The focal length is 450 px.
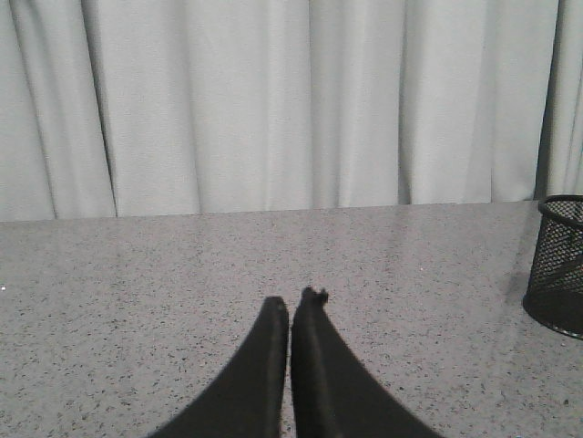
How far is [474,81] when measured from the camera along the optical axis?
0.621 metres

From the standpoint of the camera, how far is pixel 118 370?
0.315m

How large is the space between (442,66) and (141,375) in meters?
0.526

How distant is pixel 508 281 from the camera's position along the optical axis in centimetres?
45.8

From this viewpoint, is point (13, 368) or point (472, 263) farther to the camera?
point (472, 263)

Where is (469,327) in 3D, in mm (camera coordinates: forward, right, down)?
(378, 148, 105)

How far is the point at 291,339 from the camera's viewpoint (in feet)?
0.333

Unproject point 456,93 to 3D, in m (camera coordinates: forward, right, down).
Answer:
(0.625, 0.228, -0.148)

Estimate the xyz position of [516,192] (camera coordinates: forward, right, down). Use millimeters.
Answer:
(743, 367, -13)

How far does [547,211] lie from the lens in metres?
0.377

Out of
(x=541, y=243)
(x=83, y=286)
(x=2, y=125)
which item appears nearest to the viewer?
(x=541, y=243)

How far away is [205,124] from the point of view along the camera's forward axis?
589 mm

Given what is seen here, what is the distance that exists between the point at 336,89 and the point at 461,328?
13.87 inches

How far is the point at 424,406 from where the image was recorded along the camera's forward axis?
0.292 m

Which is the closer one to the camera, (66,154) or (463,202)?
(66,154)

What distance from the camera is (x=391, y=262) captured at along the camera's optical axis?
19.23 inches

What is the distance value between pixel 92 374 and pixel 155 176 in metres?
0.308

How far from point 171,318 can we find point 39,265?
0.575 ft

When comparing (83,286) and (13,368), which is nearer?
(13,368)

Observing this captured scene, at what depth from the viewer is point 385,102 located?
618 mm

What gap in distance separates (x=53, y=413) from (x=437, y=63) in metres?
0.574

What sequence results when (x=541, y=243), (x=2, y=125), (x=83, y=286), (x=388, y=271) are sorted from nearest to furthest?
1. (x=541, y=243)
2. (x=83, y=286)
3. (x=388, y=271)
4. (x=2, y=125)
